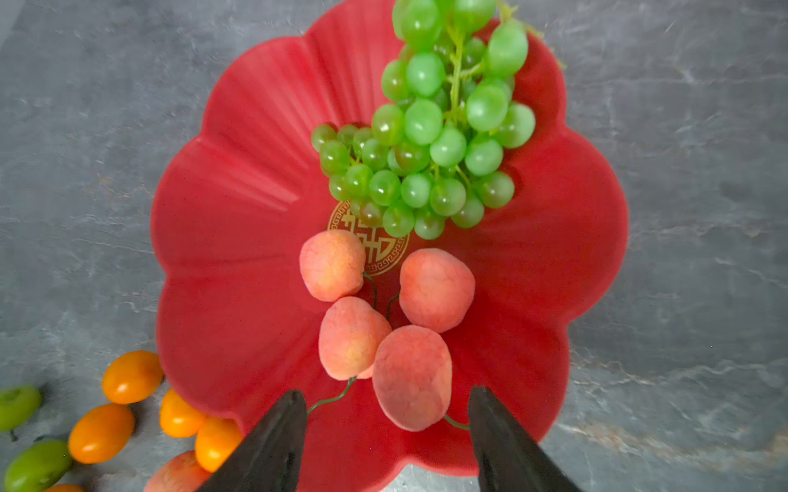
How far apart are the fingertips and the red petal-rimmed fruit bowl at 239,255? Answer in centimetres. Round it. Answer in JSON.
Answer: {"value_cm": 15}
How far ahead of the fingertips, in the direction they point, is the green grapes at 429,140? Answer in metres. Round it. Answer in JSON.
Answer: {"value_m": 0.08}
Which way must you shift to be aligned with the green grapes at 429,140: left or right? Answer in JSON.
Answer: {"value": "right"}
